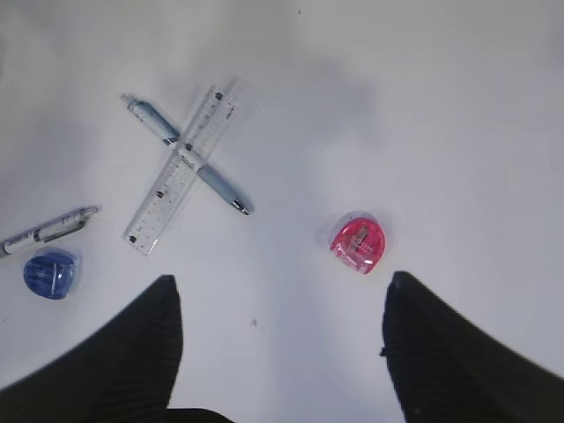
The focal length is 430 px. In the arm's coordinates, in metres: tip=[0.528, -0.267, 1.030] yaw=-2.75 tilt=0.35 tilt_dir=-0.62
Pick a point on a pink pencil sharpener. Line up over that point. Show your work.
Pink pencil sharpener: at (358, 242)
Where the gripper would land: (330, 188)
Gap right in the picture ≈ 0.024 m
Gap up in the picture ≈ -0.040 m
Picture right, in the arm's axes = (cos(yaw), sin(yaw)) = (cos(-2.75), sin(-2.75)) = (-0.924, -0.382)
Picture up, in the arm's axes = (-sin(yaw), cos(yaw)) = (0.382, -0.924)
Move = gap right × picture right + gap up × picture up = 0.024 × (-0.924, -0.382) + (-0.040) × (0.382, -0.924) = (-0.037, 0.028) m
Target = tip + move = (0.528, -0.267) + (-0.037, 0.028) = (0.491, -0.239) m
Distance to move = √((-0.037)² + 0.028²) = 0.046 m
Lined up already (within 0.02 m)? 0.046 ≥ 0.02, so no
